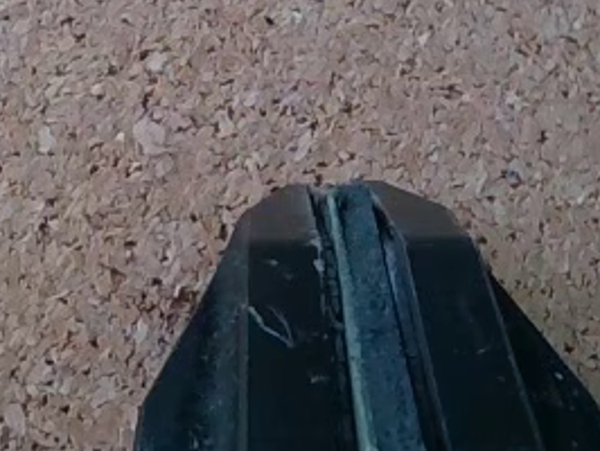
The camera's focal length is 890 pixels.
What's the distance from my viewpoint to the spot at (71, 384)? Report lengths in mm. 97 millimeters
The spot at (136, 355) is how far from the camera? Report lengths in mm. 99 millimeters
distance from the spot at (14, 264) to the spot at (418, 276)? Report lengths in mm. 49 millimeters
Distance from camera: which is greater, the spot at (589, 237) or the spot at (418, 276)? the spot at (589, 237)
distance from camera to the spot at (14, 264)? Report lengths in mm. 101 millimeters
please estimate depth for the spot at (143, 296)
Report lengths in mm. 102 millimeters
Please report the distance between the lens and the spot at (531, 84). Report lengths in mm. 120 millimeters
